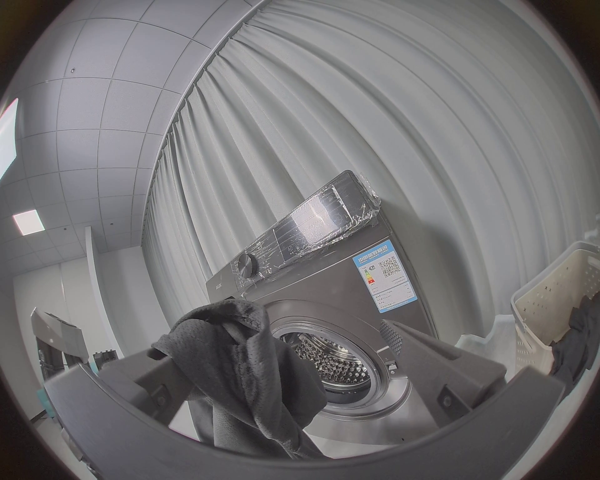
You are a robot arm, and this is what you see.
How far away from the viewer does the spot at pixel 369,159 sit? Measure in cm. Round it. 60 cm, roughly.
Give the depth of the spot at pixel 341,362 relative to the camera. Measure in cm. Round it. The camera is 53 cm from the spot at pixel 341,362.
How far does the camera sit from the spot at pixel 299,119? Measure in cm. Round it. I'd estimate 75 cm.
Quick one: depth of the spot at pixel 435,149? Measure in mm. It's roughly 486 mm from the lens.
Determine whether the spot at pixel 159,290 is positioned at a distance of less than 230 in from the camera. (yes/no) Yes
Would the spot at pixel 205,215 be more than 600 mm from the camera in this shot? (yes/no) Yes
